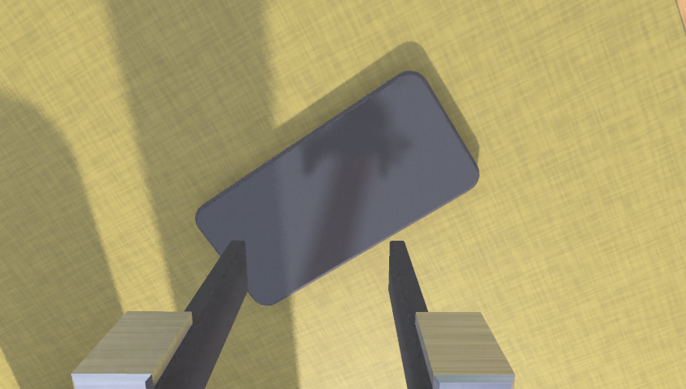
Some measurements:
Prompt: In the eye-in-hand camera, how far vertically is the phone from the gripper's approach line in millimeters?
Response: According to the wrist camera, the phone sits relative to the claw's center line at 6 millimetres up.

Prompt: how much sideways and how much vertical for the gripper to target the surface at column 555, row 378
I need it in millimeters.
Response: Aiming the tool tip at the surface at column 555, row 378 without moving forward requires 139 millimetres right and 114 millimetres down.

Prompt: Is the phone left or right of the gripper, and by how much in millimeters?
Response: The left-right offset of the phone with respect to the end effector is 8 millimetres right.

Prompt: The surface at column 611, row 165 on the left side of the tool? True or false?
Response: false

